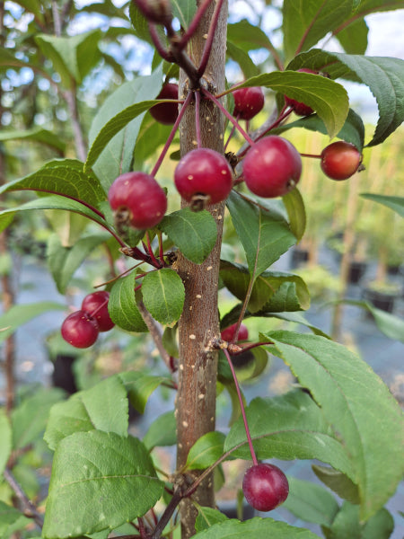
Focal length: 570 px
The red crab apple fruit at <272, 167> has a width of 16 millimeters.
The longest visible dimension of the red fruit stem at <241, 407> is 38 millimeters.
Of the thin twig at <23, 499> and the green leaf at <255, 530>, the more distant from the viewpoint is the thin twig.
